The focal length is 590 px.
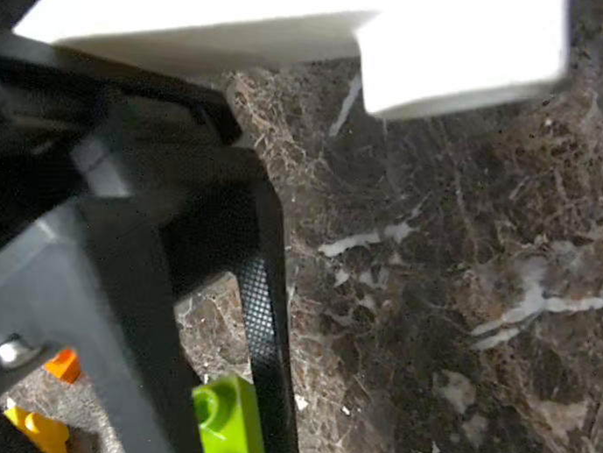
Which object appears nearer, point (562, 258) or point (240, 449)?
point (240, 449)

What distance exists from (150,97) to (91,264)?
2.02 inches

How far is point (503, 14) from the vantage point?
9.3 centimetres

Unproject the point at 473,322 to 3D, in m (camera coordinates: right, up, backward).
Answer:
(0.065, -0.035, -0.229)

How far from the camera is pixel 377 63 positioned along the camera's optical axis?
0.10 m

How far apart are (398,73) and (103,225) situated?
0.05m

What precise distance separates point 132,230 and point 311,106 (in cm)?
20.7

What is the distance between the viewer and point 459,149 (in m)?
0.26

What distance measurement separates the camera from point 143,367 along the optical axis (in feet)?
0.30

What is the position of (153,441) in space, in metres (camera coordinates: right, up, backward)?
(-0.026, -0.034, -0.095)

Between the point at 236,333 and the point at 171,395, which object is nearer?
the point at 171,395

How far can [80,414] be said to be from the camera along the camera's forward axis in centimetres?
25.4

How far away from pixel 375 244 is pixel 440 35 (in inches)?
6.43

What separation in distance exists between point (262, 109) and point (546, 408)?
0.18m

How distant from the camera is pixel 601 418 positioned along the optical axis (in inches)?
7.98

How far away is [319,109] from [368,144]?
0.03 meters

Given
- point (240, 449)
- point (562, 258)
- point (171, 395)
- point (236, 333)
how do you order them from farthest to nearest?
point (236, 333), point (562, 258), point (240, 449), point (171, 395)

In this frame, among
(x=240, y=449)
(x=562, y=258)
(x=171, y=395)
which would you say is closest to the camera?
(x=171, y=395)

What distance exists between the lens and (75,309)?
3.45 inches

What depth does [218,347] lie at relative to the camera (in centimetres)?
25.1

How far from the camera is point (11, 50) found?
0.313 feet

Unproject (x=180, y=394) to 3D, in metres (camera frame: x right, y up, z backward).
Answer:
(-0.022, -0.028, -0.100)

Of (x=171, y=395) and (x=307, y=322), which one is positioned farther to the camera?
(x=307, y=322)
